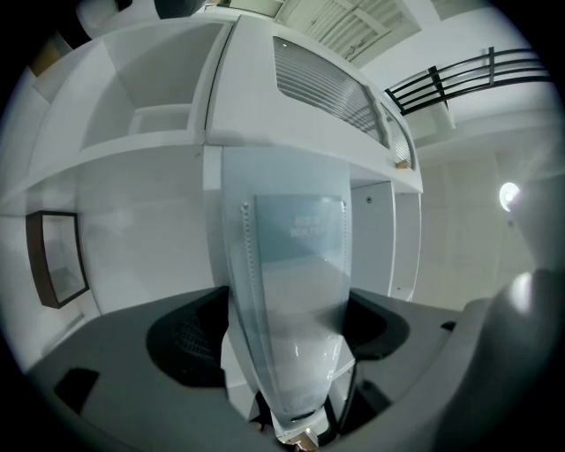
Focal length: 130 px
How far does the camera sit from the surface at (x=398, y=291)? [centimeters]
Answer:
about 40.0 centimeters
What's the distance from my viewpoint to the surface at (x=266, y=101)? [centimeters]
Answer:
about 9.0 centimeters
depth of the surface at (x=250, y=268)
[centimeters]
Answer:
about 7.5 centimeters
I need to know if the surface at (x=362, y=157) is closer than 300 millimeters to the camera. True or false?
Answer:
true
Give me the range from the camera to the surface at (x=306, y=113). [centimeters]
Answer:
about 10.9 centimeters
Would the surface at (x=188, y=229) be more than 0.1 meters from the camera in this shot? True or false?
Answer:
true
